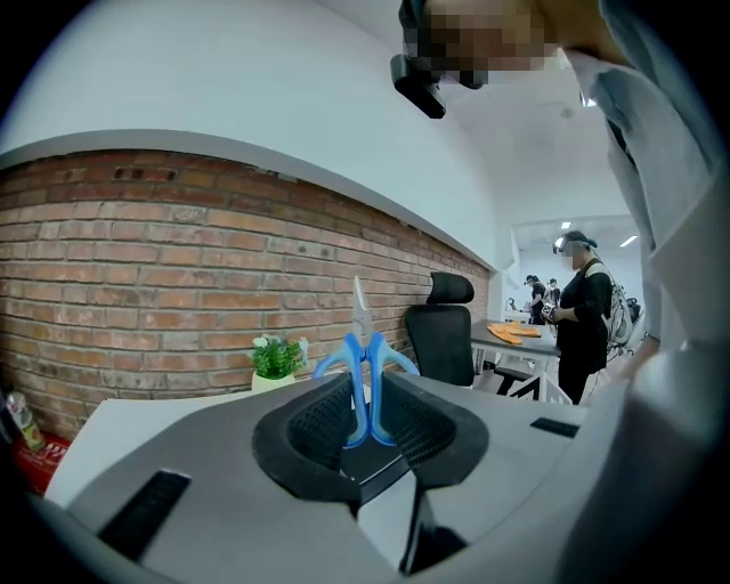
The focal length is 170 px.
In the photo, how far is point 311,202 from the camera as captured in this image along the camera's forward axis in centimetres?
58.7

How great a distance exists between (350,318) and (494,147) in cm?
332.9

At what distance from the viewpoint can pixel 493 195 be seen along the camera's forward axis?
225.1 cm

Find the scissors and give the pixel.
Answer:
[365,364]

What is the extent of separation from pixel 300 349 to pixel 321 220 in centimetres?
45.8

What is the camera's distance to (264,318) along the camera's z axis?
492 mm

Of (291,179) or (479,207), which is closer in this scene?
(291,179)

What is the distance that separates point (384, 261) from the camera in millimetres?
832

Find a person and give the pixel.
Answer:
(587, 308)

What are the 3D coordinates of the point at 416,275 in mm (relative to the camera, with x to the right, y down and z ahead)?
(296, -77, 1010)

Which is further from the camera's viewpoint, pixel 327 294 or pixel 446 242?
pixel 446 242

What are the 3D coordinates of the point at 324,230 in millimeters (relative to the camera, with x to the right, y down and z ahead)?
(-163, -217, 624)

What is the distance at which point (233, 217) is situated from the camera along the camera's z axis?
42.5 cm

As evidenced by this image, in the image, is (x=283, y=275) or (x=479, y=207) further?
(x=479, y=207)

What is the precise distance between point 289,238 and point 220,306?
0.30 meters

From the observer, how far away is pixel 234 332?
43.5 centimetres

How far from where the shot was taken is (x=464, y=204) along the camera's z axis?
1242 mm

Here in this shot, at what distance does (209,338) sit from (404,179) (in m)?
0.96

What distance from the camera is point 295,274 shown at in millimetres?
559
